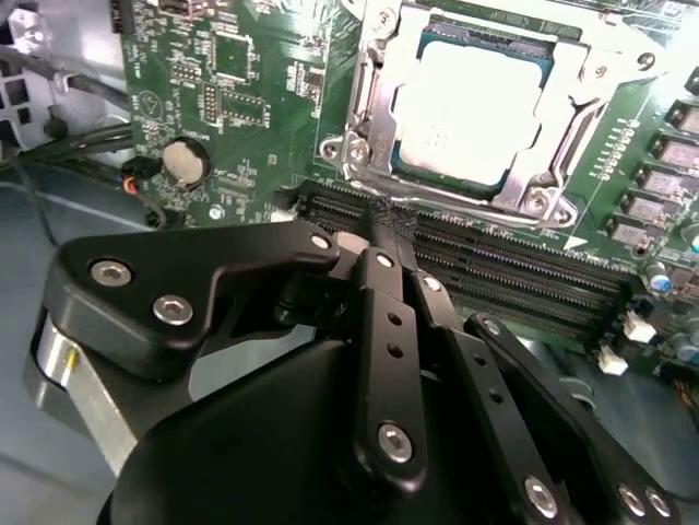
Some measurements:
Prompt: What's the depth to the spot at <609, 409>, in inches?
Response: approx. 7.0in

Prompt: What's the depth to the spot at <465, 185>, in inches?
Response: approx. 6.5in

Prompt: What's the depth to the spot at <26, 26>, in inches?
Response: approx. 7.8in

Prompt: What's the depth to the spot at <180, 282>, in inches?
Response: approx. 3.0in

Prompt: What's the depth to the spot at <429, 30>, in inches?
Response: approx. 5.4in

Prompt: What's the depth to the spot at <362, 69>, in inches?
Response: approx. 5.9in

